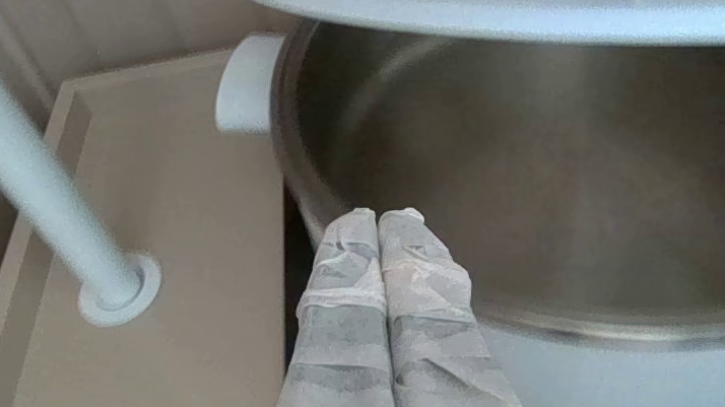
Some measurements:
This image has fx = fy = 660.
camera depth of pixel (178, 34): 548 mm.
pixel (206, 230) observed depth: 447 mm.
depth reading for pixel (188, 158): 496 mm.
pixel (180, 70) distance to camera: 536 mm.
deeper of pixel (559, 276) and pixel (216, 212): Pixel (216, 212).
pixel (216, 212) → pixel (559, 276) length: 229 mm.
pixel (181, 297) distance from lens: 413 mm.
